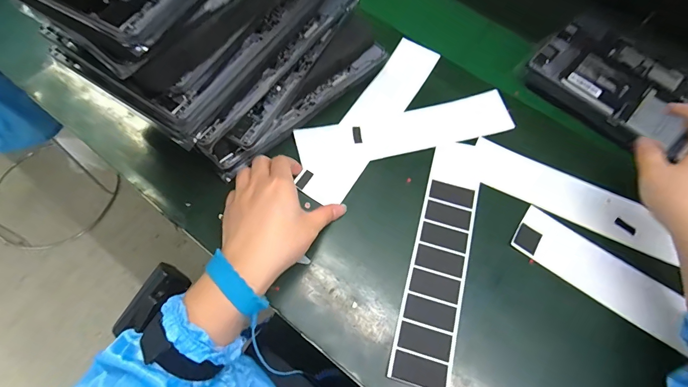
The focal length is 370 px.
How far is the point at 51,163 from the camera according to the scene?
1.21m

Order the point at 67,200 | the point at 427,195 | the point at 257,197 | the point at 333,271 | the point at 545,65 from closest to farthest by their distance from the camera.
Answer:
the point at 257,197 → the point at 333,271 → the point at 427,195 → the point at 545,65 → the point at 67,200

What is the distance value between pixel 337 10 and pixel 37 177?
125.4 centimetres

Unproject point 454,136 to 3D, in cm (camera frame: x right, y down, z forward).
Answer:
(13.6, -6.9, 45.1)

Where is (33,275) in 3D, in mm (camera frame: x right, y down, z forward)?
(-884, 234, 1049)

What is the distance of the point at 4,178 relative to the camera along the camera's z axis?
3.833 ft

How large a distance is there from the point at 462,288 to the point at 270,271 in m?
0.19

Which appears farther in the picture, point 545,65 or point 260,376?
point 545,65

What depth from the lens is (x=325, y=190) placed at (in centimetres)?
40.9

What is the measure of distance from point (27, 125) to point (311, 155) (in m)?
0.74

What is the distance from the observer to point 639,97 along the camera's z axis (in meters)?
0.47

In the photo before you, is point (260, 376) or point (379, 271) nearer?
point (379, 271)

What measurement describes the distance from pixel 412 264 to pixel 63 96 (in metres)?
0.46

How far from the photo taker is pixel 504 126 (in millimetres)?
457

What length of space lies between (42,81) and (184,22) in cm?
33.8

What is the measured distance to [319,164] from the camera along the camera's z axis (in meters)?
0.42

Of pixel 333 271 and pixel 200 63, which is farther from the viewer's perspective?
pixel 333 271

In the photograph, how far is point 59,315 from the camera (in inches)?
40.28

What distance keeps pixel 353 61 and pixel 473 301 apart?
1.013 ft

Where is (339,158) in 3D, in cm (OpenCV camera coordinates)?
(-0.5, -4.1, 43.0)

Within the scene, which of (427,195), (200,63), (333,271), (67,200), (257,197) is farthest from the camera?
(67,200)

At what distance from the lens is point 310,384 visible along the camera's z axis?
44.7 cm

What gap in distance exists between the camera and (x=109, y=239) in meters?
1.12
